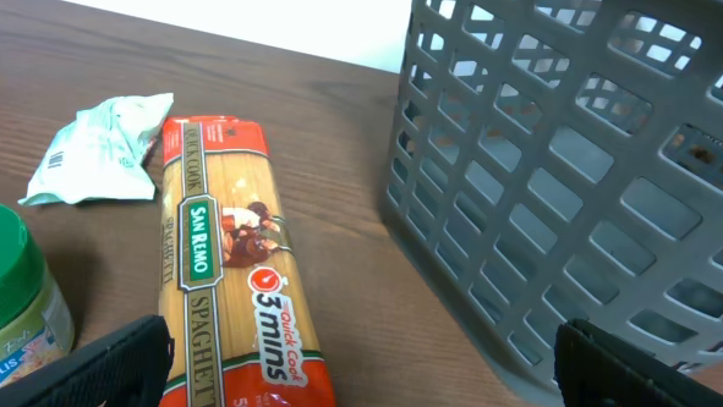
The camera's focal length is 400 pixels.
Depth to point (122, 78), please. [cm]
42.2 centimetres.
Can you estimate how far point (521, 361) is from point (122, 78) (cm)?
45.9 centimetres.
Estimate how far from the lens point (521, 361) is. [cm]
23.8 centimetres.
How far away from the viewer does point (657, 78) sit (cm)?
13.4 centimetres.
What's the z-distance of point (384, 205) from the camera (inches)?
13.6 inches.
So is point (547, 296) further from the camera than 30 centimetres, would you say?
Nope.
